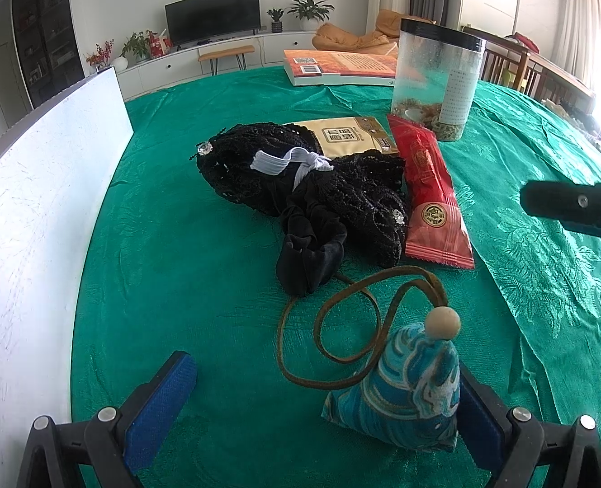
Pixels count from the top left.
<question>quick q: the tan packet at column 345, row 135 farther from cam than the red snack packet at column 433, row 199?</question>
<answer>yes</answer>
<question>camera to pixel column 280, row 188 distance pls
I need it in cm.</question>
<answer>about 13.7 cm</answer>
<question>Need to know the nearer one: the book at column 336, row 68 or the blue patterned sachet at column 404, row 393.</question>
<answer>the blue patterned sachet</answer>
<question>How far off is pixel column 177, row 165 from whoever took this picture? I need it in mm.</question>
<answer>about 216 mm</answer>
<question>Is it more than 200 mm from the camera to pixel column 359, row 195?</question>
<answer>no</answer>
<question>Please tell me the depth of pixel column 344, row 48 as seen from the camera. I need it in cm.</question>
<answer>about 152.0 cm</answer>
